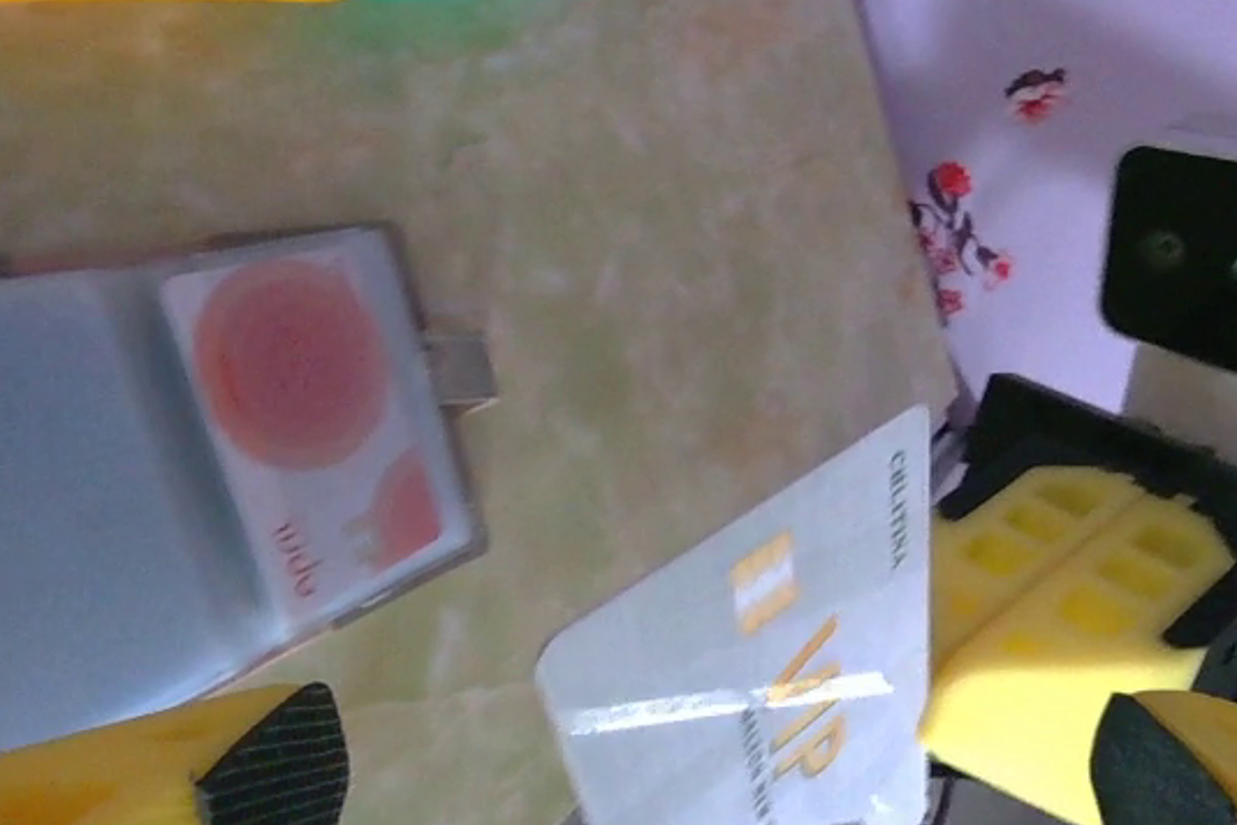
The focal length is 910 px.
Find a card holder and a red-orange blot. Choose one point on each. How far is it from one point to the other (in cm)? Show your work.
Card holder: at (75, 508), depth ≈ 18.3 cm
Red-orange blot: at (313, 418), depth ≈ 22.9 cm
Difference across the image ≈ 3.3 cm
Depth difference = 22.9 - 18.3 = 4.6 cm
Distance = √(difference across the image² + depth difference²) = √(3.3² + 4.6²) = 5.7 cm
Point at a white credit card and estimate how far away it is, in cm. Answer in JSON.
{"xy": [758, 705], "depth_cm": 10.5}
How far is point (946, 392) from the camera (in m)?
0.67
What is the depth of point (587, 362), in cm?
33.9
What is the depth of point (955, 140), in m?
0.69
